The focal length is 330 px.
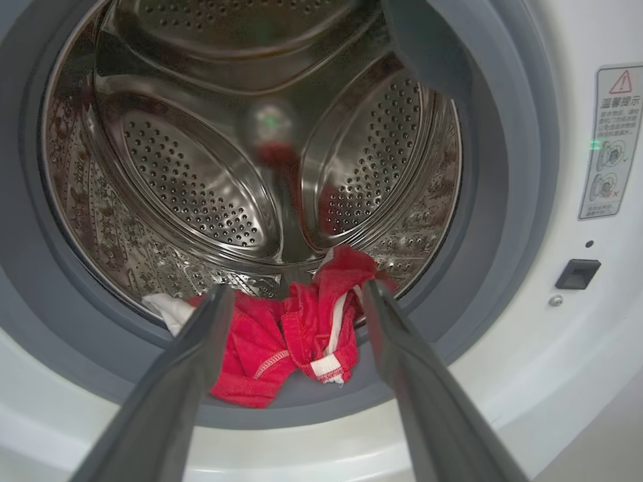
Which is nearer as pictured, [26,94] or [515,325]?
[26,94]

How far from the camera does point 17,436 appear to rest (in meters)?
0.22

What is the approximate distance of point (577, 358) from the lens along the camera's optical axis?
23.2cm

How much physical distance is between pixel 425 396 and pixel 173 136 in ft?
1.61

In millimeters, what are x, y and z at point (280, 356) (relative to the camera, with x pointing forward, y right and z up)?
(273, -35, -96)

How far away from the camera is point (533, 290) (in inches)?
8.30

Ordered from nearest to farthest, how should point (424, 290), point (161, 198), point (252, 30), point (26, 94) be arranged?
point (26, 94) → point (424, 290) → point (252, 30) → point (161, 198)

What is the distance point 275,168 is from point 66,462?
413mm

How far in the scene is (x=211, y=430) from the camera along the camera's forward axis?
26.0 centimetres

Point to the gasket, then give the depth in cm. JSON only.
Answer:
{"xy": [481, 268], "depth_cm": 20.3}

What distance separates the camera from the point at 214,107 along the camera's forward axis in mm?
449

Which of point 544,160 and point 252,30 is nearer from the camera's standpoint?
point 544,160

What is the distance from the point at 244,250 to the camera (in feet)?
1.86

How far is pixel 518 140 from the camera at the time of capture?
0.15 metres

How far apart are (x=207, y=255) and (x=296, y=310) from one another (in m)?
0.30

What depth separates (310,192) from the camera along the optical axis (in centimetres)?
52.5

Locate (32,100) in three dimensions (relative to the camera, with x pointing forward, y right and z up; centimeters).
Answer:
(15.5, -15.1, 7.4)

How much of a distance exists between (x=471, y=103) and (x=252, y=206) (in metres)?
0.42
